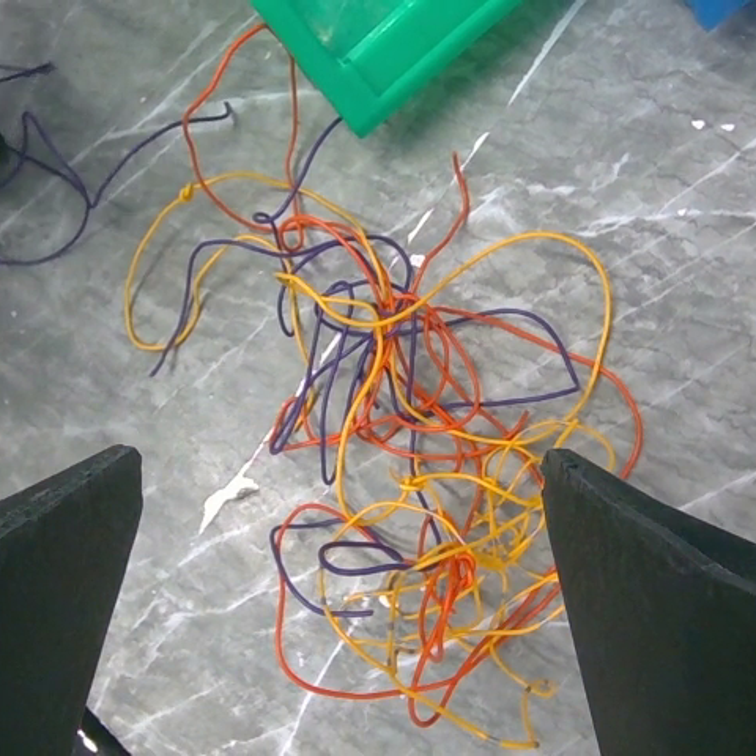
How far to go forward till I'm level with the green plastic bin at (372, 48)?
About 17.8 centimeters.
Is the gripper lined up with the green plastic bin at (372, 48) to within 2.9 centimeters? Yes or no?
Yes.
